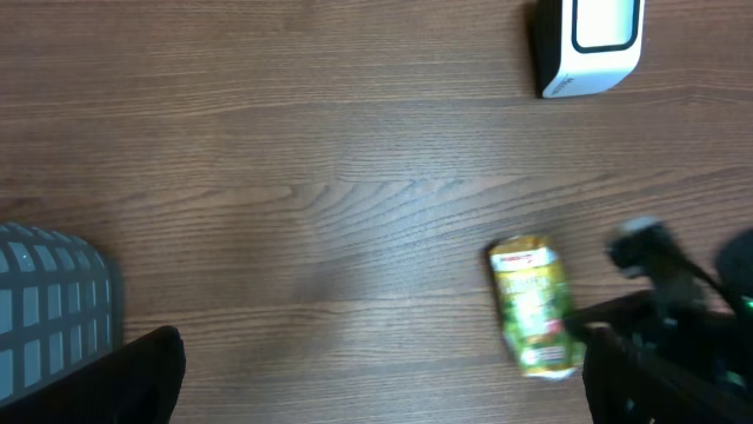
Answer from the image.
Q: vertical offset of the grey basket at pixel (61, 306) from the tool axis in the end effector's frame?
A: 11.4 centimeters down.
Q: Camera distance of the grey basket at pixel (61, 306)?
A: 28.1 centimeters.
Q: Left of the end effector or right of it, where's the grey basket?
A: Left.
